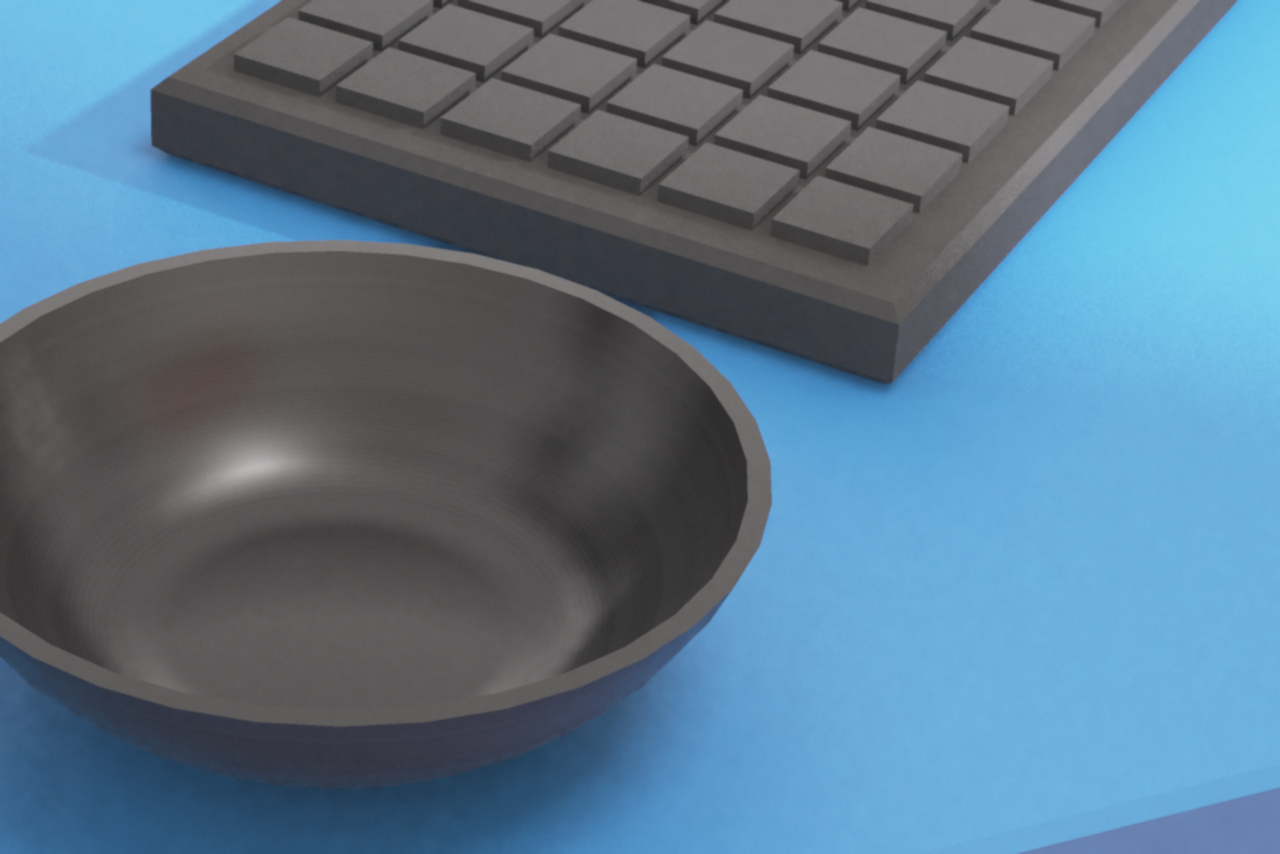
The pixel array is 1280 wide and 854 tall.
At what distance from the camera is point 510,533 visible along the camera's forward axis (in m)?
0.457

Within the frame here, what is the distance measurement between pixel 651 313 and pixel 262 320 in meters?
0.073

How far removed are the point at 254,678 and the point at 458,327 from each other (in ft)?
0.210

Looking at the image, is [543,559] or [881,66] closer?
[543,559]

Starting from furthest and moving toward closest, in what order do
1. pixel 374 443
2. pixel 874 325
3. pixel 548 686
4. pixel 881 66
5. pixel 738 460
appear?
pixel 881 66
pixel 874 325
pixel 374 443
pixel 738 460
pixel 548 686

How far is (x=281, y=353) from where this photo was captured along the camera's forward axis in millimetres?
467

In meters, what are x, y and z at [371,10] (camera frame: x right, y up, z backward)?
(-0.044, 0.068, -0.559)

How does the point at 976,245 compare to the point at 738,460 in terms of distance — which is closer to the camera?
the point at 738,460

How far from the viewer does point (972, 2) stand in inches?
22.63

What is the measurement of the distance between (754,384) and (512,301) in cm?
5.1

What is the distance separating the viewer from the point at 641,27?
559mm

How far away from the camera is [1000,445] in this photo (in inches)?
19.35

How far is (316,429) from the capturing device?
466mm

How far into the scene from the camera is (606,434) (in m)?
0.456

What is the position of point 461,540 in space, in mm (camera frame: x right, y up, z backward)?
(-24, -15, -456)

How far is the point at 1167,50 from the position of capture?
1.913ft

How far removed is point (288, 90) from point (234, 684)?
0.141 meters
